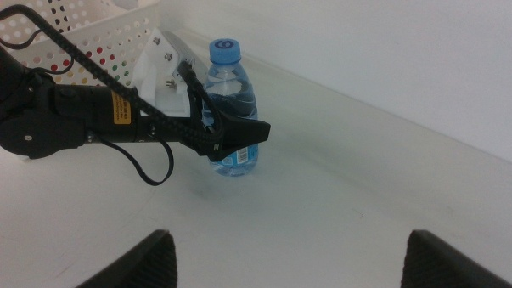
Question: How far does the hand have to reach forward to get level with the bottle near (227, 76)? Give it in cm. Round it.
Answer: It's 30 centimetres.

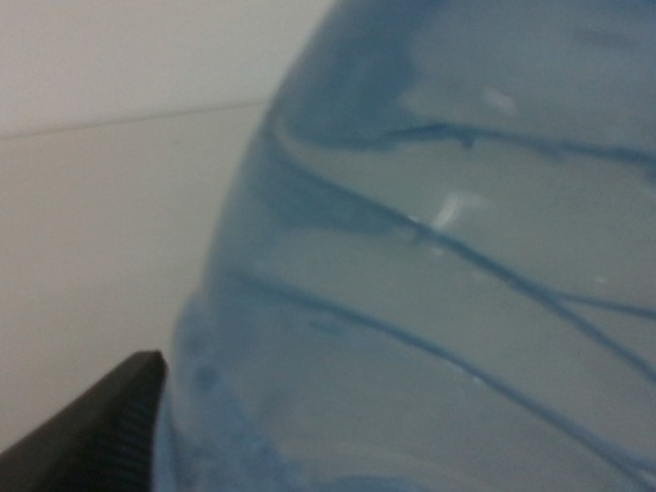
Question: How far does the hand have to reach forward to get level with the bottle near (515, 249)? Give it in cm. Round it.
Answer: It's 14 centimetres.

